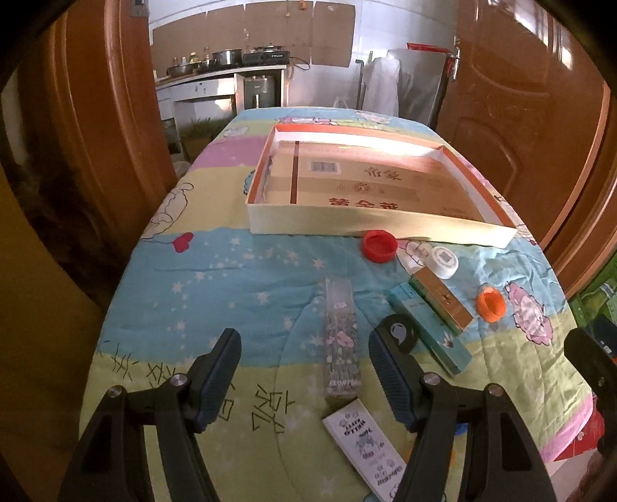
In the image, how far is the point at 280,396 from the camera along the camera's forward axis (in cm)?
12.5

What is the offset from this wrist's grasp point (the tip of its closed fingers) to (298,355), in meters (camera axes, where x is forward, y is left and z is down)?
(0.011, 0.004, 0.019)

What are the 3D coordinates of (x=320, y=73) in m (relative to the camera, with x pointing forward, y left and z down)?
(1.481, -0.121, -1.641)

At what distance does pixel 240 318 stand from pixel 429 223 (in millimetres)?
179

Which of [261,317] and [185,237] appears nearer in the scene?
[261,317]

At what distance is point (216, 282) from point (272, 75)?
68.35 inches

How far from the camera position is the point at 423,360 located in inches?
5.49

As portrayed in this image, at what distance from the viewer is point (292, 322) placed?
0.513 feet

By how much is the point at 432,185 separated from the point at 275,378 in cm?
30.3

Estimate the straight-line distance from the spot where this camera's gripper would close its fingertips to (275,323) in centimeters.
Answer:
3.2

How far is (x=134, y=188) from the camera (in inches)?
7.65

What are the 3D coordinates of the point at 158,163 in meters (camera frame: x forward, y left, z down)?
(0.225, 0.178, -0.128)

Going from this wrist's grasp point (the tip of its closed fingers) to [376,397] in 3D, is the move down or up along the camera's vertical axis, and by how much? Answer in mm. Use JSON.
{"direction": "down", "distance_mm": 43}

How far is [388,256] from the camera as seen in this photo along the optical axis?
18.6 cm

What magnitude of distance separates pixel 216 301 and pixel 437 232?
204mm

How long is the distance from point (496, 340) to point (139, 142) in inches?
15.50

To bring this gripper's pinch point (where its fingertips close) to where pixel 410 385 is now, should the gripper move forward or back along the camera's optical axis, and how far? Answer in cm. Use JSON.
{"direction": "back", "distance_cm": 6.0}

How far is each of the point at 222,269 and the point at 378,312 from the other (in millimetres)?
124

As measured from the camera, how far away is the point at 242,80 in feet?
3.985

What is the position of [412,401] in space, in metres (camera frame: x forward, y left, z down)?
(0.064, -0.036, 0.044)

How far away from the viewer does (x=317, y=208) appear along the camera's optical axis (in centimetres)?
18.5

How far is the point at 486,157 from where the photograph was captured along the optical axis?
593 millimetres

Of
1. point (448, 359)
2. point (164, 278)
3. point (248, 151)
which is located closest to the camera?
point (448, 359)

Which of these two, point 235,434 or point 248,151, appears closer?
point 235,434

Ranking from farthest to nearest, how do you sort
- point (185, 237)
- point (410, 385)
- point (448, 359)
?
point (185, 237)
point (448, 359)
point (410, 385)

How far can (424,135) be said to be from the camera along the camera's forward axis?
18.16 inches

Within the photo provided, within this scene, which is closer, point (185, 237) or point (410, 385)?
point (410, 385)
